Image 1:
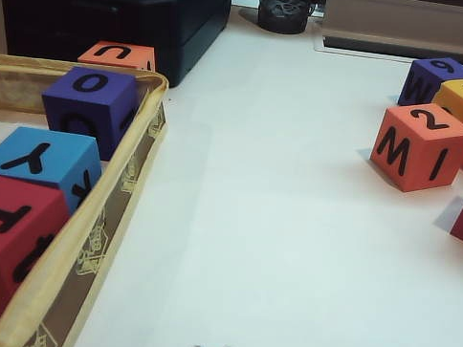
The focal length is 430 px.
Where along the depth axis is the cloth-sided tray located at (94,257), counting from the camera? Roughly 24.7 centimetres.
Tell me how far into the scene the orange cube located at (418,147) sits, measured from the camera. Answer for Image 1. About 32.4 centimetres from the camera.
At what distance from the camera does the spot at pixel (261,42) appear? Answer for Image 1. Looks like 59.7 centimetres.
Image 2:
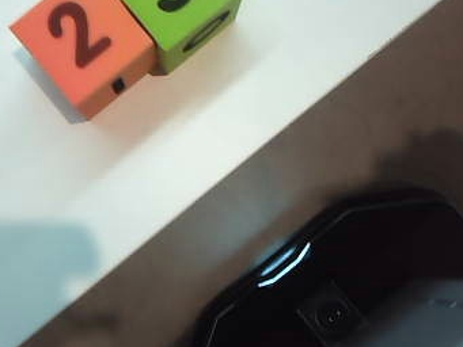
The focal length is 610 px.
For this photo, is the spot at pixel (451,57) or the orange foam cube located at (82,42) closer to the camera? the orange foam cube located at (82,42)
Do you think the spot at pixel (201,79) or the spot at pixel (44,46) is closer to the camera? the spot at pixel (44,46)
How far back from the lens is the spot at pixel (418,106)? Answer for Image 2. About 114.2 centimetres from the camera.
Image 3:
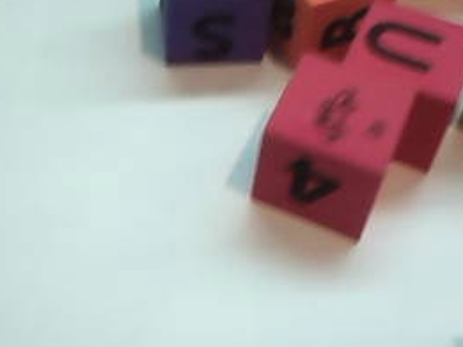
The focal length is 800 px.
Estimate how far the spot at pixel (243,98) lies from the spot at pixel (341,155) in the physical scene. That's roughly 9.3 centimetres.
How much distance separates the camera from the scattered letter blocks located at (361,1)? About 38.5 centimetres.
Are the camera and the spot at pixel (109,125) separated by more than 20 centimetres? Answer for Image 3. Yes.
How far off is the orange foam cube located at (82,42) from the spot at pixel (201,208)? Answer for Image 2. Just about 81.0 centimetres.
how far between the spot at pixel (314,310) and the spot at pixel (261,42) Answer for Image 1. Estimated: 43.5 centimetres.
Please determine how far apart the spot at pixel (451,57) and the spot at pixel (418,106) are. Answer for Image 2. My estimate is 10.6 centimetres.
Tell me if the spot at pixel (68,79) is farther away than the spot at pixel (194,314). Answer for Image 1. Yes.
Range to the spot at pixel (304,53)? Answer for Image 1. Depth: 57.8 centimetres.
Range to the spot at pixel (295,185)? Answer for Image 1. 34.1 centimetres.
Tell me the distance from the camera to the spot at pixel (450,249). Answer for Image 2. 102.3 centimetres.
